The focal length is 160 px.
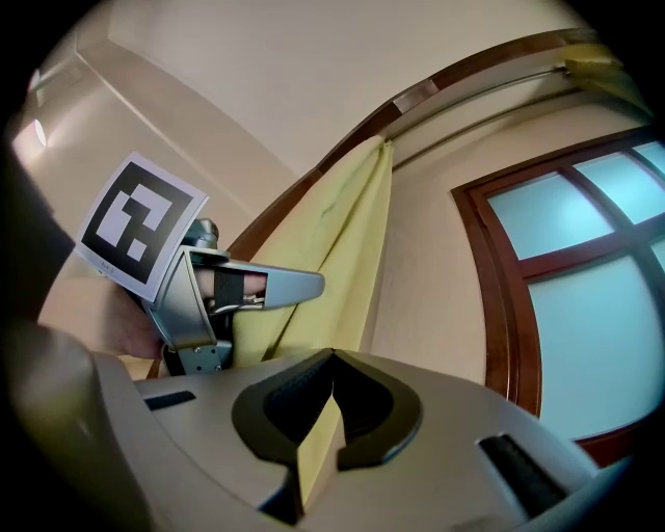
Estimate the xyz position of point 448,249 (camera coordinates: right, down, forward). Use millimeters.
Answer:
(224, -35, 272)

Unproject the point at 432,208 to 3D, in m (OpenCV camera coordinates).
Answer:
(0.268, -0.163, 0.377)

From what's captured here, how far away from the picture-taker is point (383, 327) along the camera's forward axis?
0.269m

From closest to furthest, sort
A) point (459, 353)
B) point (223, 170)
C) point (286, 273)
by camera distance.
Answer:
point (286, 273), point (459, 353), point (223, 170)

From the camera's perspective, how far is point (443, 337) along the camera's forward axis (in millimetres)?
189

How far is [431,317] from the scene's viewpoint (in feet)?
0.723

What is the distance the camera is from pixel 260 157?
3.418 feet

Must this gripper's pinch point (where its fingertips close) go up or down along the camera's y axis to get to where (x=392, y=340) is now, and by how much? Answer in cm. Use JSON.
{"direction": "down", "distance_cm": 7.0}

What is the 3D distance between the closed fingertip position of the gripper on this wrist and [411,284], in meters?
0.240

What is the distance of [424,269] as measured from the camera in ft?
0.942

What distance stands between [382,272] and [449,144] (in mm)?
676

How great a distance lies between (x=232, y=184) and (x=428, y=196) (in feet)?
3.655

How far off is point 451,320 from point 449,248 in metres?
0.149

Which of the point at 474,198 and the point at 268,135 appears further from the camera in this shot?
the point at 268,135

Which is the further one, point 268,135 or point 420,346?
point 268,135

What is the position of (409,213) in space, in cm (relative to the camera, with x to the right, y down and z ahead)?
(22.5, -16.3, 43.6)

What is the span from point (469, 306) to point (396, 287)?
0.142m

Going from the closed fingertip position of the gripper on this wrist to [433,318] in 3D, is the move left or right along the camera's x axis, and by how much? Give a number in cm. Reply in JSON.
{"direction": "right", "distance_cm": 16.1}

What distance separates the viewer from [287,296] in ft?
0.368

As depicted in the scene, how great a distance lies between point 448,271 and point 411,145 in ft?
2.160

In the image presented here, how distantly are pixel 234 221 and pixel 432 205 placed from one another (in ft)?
3.260

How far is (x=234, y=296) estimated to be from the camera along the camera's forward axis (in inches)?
3.72

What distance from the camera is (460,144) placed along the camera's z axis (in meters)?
0.445

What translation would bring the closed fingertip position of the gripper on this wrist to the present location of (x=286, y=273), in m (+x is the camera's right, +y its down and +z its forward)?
(-0.029, -0.048, 0.004)

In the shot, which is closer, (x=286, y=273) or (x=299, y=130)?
(x=286, y=273)

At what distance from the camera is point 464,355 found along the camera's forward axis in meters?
0.153

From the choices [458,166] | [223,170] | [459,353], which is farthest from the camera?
[223,170]
